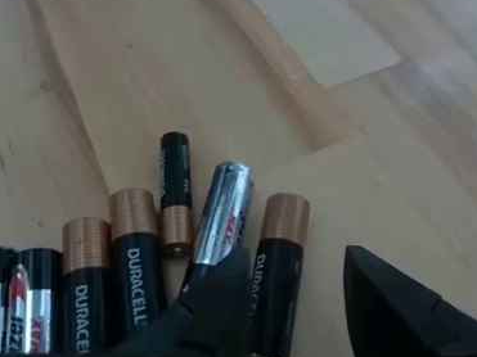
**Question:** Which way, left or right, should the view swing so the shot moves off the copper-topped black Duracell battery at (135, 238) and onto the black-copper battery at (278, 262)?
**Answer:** right

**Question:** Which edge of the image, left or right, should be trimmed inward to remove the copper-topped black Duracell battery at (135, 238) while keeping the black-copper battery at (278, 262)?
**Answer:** left

